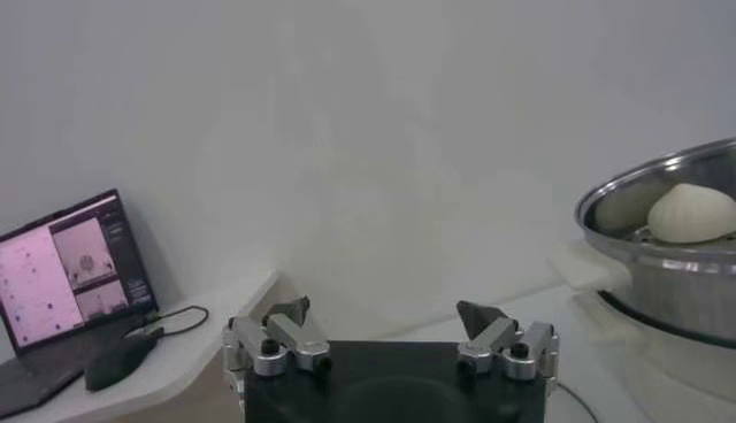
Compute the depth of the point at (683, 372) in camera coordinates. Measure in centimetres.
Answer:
I'd say 31.5 centimetres.
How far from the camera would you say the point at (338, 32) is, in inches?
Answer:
It's about 25.1 inches away.
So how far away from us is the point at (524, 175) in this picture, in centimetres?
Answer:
It's roughly 64.8 centimetres from the lens.
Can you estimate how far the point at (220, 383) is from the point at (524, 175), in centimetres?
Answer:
About 75.2 centimetres.
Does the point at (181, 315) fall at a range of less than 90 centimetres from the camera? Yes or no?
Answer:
yes
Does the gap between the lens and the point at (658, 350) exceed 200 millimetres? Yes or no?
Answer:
yes
